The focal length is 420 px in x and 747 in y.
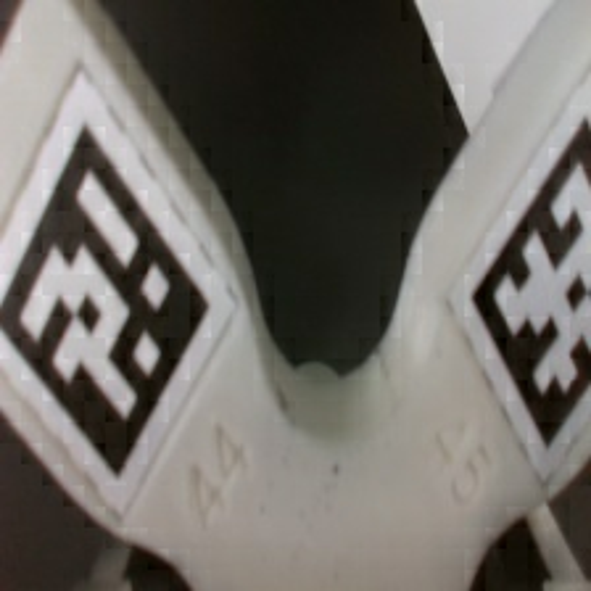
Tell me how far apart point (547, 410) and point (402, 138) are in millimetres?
90

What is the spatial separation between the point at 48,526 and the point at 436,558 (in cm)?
14.4

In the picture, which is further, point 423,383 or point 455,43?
point 455,43

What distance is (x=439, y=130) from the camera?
0.14 meters

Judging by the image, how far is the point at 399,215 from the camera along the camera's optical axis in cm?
14.8

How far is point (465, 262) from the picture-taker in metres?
0.06

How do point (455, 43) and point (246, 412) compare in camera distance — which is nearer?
point (246, 412)

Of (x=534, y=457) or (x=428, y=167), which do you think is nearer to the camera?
(x=534, y=457)

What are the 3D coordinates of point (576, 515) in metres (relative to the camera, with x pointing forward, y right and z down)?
(0.180, 0.120, 0.055)

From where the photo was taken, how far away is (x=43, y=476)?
150mm

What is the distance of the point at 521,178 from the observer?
5.7 centimetres

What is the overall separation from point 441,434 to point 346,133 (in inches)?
3.49

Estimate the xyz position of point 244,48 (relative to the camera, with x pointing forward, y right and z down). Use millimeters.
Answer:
(134, -18, -44)

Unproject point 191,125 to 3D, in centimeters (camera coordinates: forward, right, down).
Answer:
(13.6, -3.5, -3.0)

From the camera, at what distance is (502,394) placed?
0.205ft

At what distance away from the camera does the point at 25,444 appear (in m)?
0.15

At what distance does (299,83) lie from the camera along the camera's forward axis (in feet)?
0.45

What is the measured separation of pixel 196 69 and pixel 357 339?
7.7cm

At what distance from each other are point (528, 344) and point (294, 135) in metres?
0.09

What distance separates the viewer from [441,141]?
14.6cm
